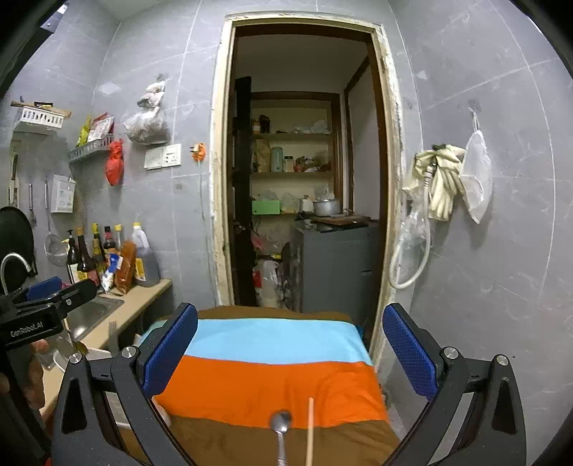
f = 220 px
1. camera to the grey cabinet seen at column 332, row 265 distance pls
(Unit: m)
1.233 meters, roughly.
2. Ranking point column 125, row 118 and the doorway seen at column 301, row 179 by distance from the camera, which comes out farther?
The doorway seen at column 301, row 179, I'd say.
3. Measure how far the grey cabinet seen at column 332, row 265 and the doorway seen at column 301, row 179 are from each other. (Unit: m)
Estimated: 1.157 meters.
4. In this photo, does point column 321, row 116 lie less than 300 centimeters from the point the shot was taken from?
Yes
